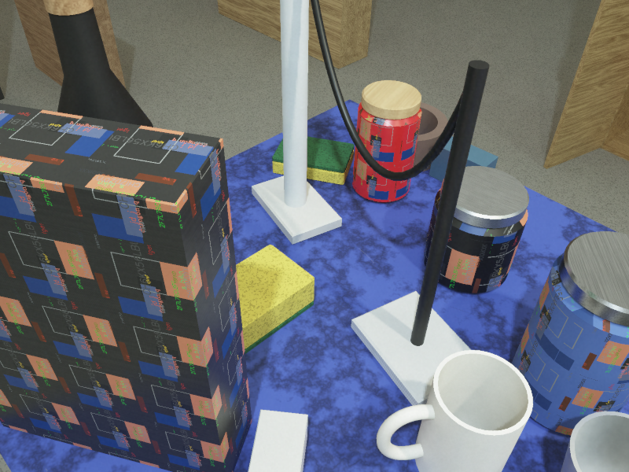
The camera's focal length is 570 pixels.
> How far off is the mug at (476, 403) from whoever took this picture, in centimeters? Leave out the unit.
44.5
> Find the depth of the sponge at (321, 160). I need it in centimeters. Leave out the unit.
70.7
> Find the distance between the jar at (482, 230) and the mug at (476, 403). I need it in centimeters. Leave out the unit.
15.8
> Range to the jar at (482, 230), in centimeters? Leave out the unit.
52.2
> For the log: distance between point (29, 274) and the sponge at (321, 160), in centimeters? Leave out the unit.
44.4
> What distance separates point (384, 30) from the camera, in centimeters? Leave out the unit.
264.6
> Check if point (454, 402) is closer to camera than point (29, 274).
no
